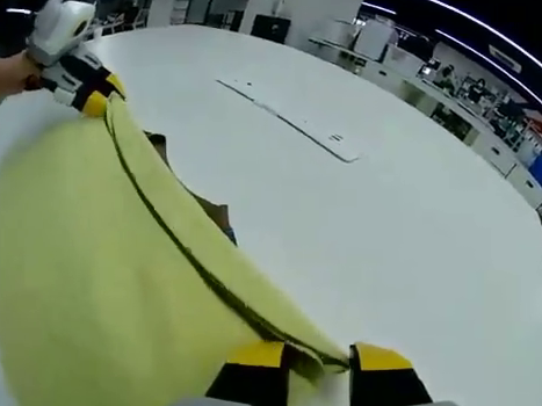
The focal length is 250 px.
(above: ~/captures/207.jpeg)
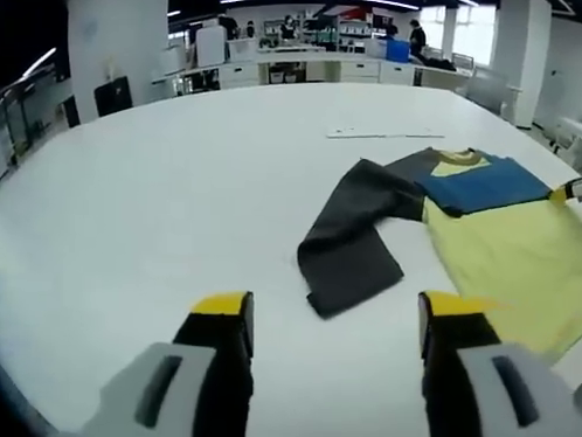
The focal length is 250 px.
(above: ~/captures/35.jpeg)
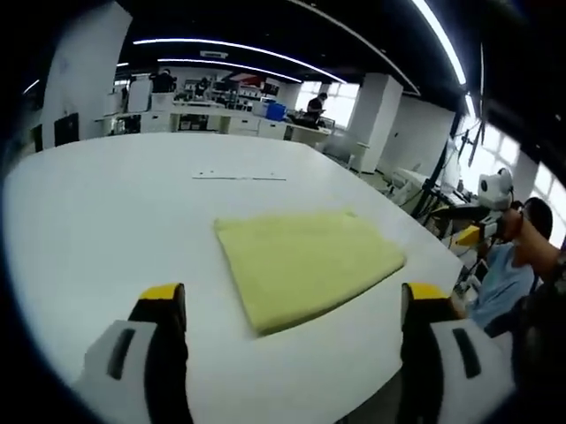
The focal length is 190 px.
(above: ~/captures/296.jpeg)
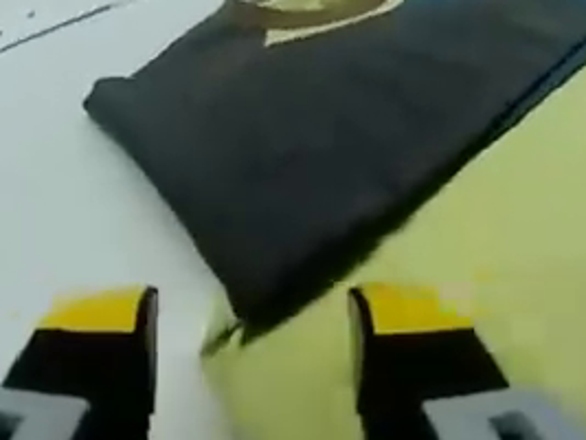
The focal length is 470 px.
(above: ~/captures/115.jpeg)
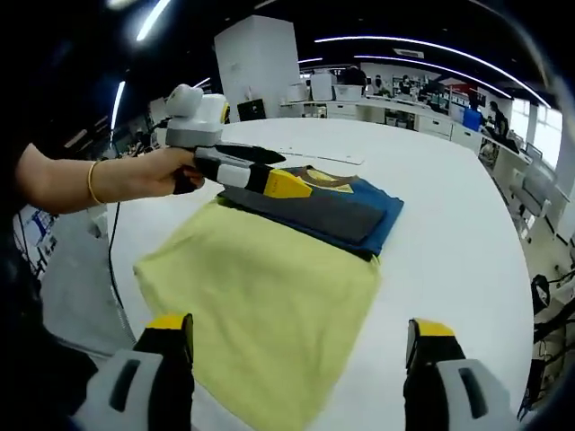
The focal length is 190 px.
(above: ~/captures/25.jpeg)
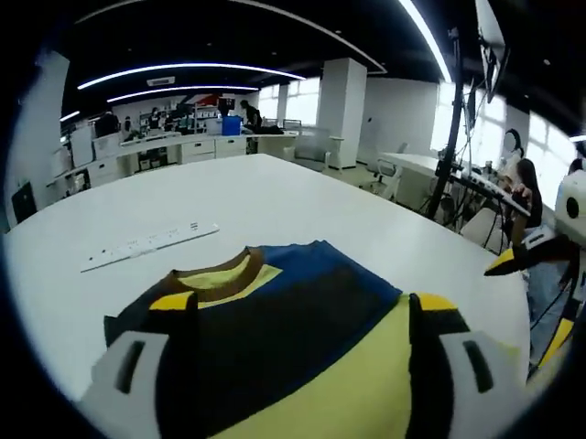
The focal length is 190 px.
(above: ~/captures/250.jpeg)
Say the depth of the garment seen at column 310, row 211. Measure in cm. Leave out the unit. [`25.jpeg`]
31.3

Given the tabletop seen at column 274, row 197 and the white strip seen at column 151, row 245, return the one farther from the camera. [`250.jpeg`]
tabletop

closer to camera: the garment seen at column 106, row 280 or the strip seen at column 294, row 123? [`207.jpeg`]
garment

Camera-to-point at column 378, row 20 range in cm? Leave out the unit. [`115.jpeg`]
25.6

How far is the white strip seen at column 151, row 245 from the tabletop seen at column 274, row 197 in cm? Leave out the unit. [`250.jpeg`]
30.2

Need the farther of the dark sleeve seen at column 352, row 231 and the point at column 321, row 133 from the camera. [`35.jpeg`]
point at column 321, row 133

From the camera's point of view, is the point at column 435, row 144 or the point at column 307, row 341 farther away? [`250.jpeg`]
point at column 435, row 144

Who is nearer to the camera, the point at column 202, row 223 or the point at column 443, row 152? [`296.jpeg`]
point at column 202, row 223

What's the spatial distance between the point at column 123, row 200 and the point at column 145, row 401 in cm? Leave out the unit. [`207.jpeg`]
13.7

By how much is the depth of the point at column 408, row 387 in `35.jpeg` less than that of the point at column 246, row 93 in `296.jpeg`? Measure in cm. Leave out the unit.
457.5

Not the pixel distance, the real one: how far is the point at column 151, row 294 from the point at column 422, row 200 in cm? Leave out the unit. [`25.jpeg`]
51.1

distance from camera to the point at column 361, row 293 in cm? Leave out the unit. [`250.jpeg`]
21.1

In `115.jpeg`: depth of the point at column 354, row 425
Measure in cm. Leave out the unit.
12.4

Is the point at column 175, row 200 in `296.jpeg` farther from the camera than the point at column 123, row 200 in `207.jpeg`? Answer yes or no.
yes

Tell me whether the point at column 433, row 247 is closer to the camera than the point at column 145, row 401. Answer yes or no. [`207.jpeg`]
no

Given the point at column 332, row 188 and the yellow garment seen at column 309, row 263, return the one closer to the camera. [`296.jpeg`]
yellow garment seen at column 309, row 263

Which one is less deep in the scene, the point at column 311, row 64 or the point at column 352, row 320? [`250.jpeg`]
point at column 352, row 320

